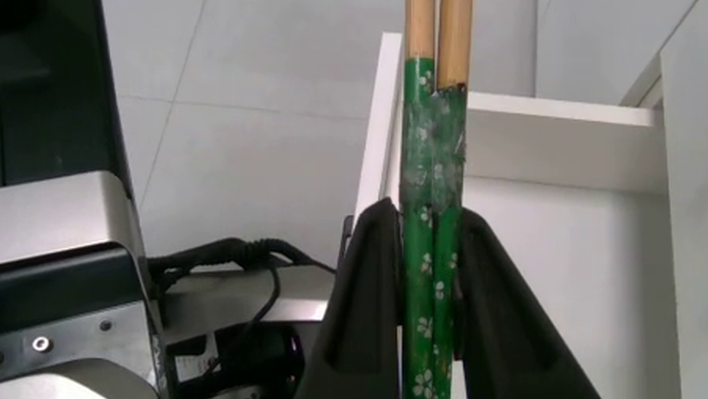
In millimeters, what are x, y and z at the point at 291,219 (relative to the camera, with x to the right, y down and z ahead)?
(-119, 39, 976)

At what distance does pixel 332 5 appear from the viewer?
1158 millimetres

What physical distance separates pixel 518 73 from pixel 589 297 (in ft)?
2.140

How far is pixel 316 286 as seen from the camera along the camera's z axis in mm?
699

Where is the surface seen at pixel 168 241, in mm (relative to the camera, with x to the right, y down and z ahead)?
(-354, 81, 994)

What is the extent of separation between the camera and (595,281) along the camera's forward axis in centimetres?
52.0

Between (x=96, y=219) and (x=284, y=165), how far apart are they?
72.7cm

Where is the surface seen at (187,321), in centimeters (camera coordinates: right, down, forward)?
(-22.3, 16.4, 68.9)

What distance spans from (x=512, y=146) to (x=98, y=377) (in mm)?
408

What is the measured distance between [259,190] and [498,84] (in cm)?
52.9

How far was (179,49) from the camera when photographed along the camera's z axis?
117.2 cm

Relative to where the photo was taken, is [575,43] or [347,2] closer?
[575,43]

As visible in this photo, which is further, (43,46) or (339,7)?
(339,7)

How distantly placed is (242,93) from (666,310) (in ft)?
2.907

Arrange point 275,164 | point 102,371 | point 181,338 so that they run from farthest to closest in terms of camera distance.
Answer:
point 275,164, point 181,338, point 102,371

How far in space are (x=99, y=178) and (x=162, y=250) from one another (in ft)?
2.361

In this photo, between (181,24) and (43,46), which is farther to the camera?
(181,24)

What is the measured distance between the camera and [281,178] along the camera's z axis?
1.012 m

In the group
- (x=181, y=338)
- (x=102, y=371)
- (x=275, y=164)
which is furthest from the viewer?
(x=275, y=164)

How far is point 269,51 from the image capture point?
1135mm

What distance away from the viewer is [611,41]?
556mm

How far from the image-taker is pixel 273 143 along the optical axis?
1044mm

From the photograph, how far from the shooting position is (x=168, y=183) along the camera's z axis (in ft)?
3.422
